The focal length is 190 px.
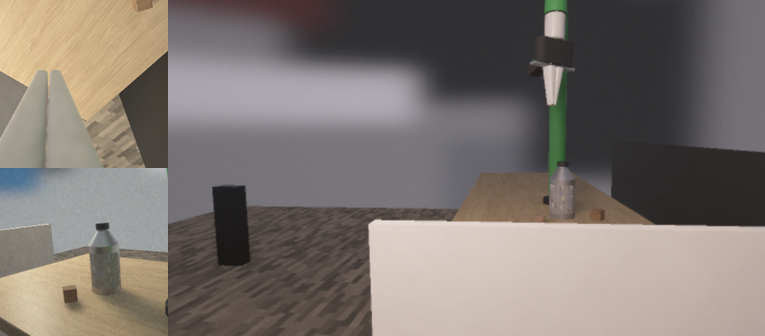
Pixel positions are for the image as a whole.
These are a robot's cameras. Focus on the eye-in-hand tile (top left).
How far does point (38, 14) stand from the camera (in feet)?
1.202

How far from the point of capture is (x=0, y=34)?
38.6 cm

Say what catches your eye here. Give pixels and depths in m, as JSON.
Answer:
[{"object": "block", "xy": [141, 1], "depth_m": 0.344}]

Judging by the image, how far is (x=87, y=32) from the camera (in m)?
0.401

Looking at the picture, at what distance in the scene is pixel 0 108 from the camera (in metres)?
0.696
